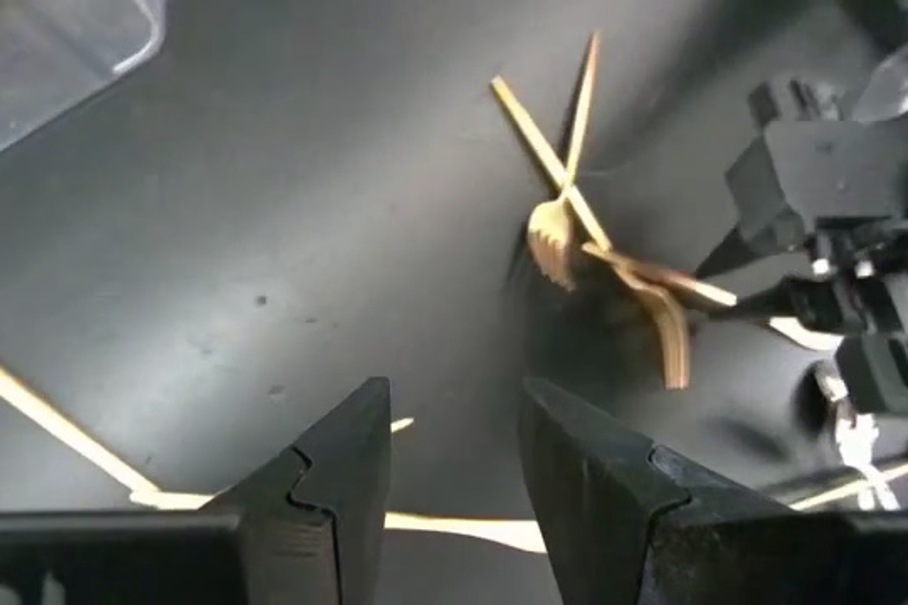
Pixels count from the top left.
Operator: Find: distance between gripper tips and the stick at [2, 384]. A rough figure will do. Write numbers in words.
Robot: twenty-one centimetres
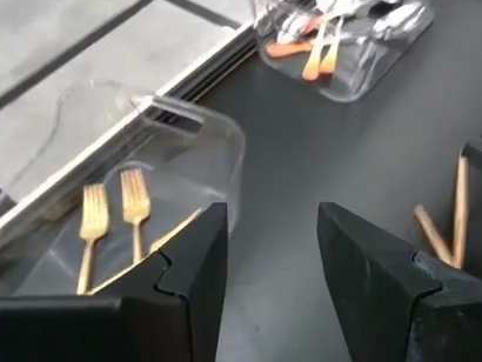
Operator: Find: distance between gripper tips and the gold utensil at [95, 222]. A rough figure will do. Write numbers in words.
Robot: twenty-nine centimetres
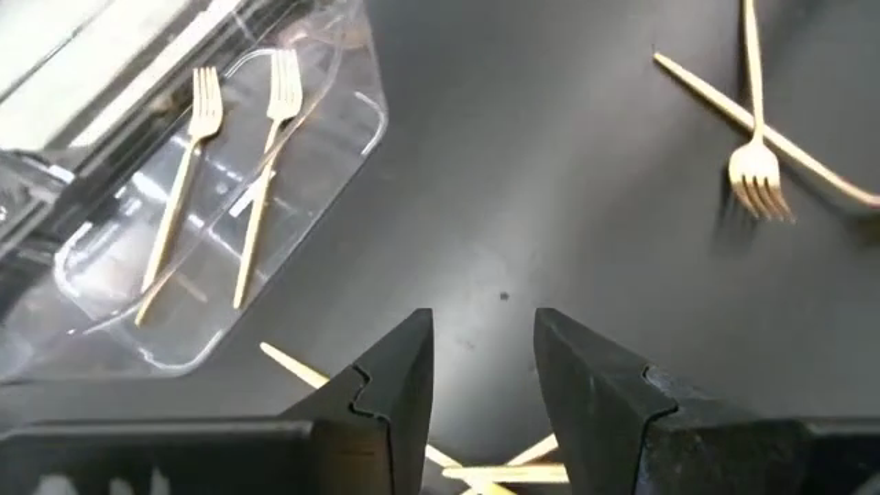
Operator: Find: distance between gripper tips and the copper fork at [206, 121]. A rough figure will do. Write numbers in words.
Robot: thirty-one centimetres
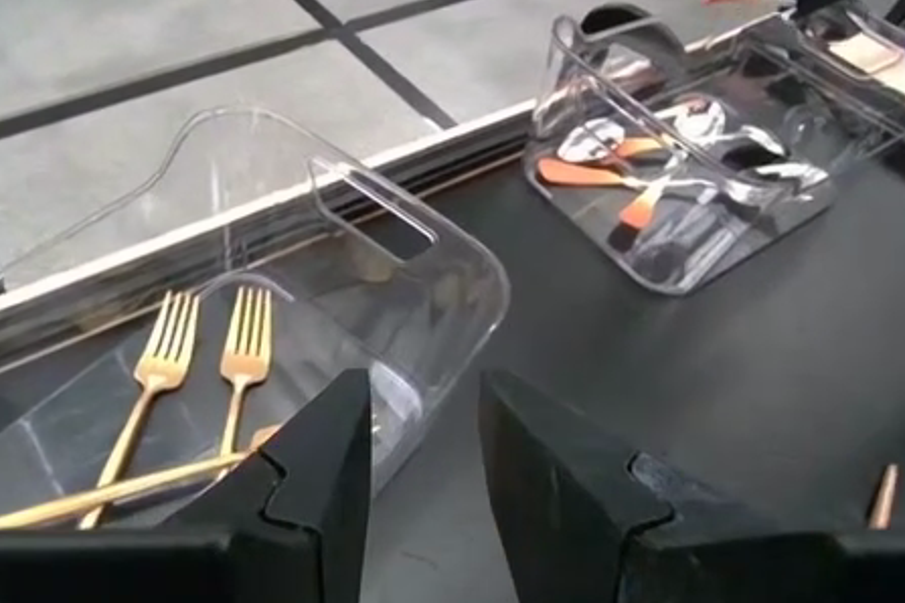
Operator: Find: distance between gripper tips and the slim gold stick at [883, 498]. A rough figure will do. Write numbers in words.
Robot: thirty-five centimetres
